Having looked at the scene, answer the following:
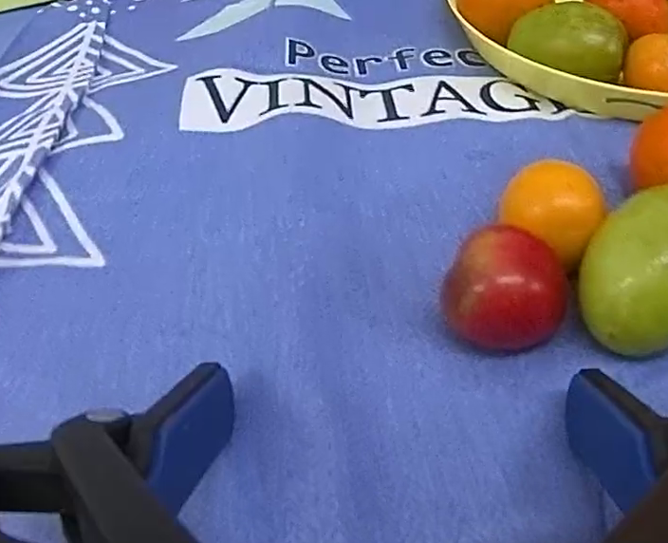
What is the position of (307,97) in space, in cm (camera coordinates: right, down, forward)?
(-1.1, -6.7, 26.8)

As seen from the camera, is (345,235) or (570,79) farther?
(570,79)

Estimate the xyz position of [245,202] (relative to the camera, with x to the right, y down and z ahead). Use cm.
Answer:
(-2.8, -2.2, 22.3)

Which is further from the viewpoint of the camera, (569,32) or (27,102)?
(27,102)

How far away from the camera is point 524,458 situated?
0.15 meters

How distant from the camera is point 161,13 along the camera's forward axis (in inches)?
13.80

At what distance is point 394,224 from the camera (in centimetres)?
21.2

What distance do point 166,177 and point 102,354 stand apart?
3.08 inches

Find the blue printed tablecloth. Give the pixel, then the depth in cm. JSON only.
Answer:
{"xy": [277, 269], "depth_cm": 20.0}

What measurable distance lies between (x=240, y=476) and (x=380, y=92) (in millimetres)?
176

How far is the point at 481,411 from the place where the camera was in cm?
15.9

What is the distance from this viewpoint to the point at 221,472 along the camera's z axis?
152mm

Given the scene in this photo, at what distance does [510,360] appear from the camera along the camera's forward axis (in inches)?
6.69

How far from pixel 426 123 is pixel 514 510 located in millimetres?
157

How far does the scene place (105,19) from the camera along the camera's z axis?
0.35 m

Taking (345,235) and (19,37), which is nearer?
(345,235)

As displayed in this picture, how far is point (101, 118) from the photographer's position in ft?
0.88

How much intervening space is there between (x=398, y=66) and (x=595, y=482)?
204 mm
